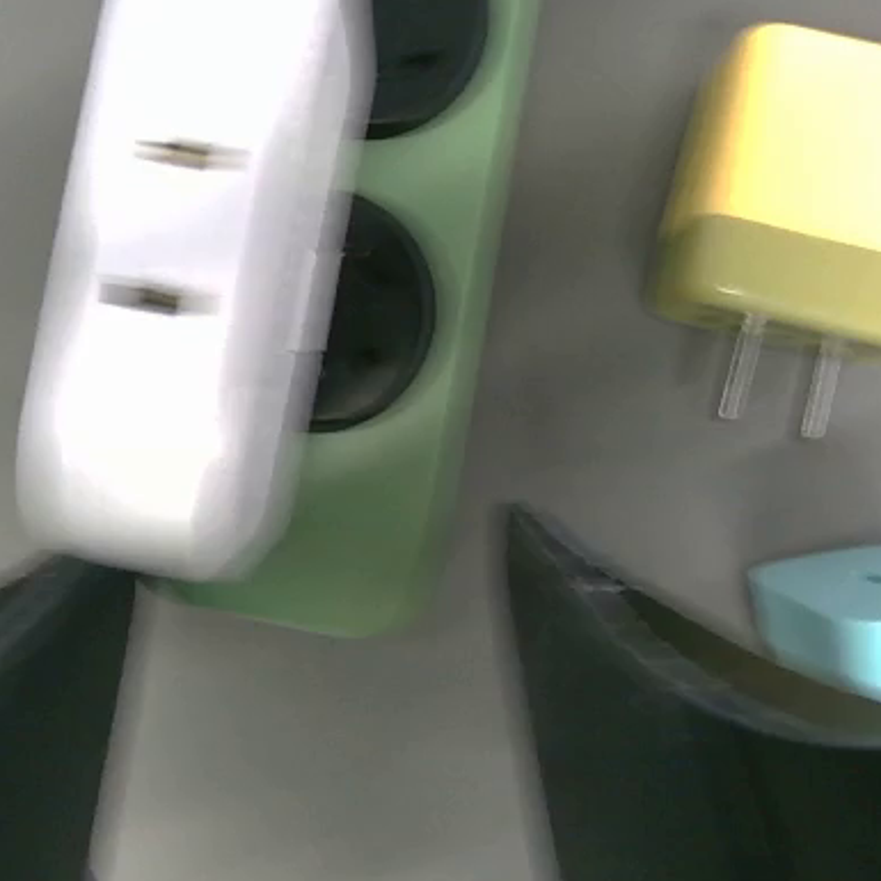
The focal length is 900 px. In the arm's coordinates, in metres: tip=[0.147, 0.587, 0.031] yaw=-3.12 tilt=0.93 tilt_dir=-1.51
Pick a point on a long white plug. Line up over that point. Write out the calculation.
Long white plug: pixel (191, 289)
Spot straight below the gripper: (322, 522)
Error right in the picture ≈ -0.006 m
Error up in the picture ≈ 0.025 m
Picture right, in the arm's axes = (cos(yaw), sin(yaw)) = (cos(-3.12), sin(-3.12)) = (-1.000, -0.022)
Picture up, in the arm's axes = (-sin(yaw), cos(yaw)) = (0.022, -1.000)
Move = error right × picture right + error up × picture up = -0.006 × (-1.000, -0.022) + 0.025 × (0.022, -1.000) = (0.007, -0.025) m
New position = tip + move = (0.147, 0.587) + (0.007, -0.025) = (0.154, 0.562) m
Length of the move = √(0.007² + (-0.025)²) = 0.026 m
Lined up before moving (within 0.02 m)? 0.026 ≥ 0.02, so no
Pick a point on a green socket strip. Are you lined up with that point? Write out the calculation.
Green socket strip: pixel (353, 566)
Spot straight below the gripper: (322, 522)
Error right in the picture ≈ 0.005 m
Error up in the picture ≈ -0.005 m
Picture right, in the arm's axes = (cos(yaw), sin(yaw)) = (cos(-3.12), sin(-3.12)) = (-1.000, -0.022)
Picture up, in the arm's axes = (-sin(yaw), cos(yaw)) = (0.022, -1.000)
Move = error right × picture right + error up × picture up = 0.005 × (-1.000, -0.022) + (-0.005) × (0.022, -1.000) = (-0.005, 0.005) m
New position = tip + move = (0.147, 0.587) + (-0.005, 0.005) = (0.142, 0.592) m
Length of the move = √((-0.005)² + 0.005²) = 0.007 m
Lined up (within 0.02 m)? 0.007 < 0.02, so yes
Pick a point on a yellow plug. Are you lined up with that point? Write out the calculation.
Yellow plug: pixel (827, 216)
Spot straight below the gripper: (322, 522)
Error right in the picture ≈ 0.076 m
Error up in the picture ≈ 0.047 m
Picture right, in the arm's axes = (cos(yaw), sin(yaw)) = (cos(-3.12), sin(-3.12)) = (-1.000, -0.022)
Picture up, in the arm's axes = (-sin(yaw), cos(yaw)) = (0.022, -1.000)
Move = error right × picture right + error up × picture up = 0.076 × (-1.000, -0.022) + 0.047 × (0.022, -1.000) = (-0.075, -0.049) m
New position = tip + move = (0.147, 0.587) + (-0.075, -0.049) = (0.072, 0.538) m
Length of the move = √((-0.075)² + (-0.049)²) = 0.090 m
Lined up (within 0.02 m)? 0.090 ≥ 0.02, so no
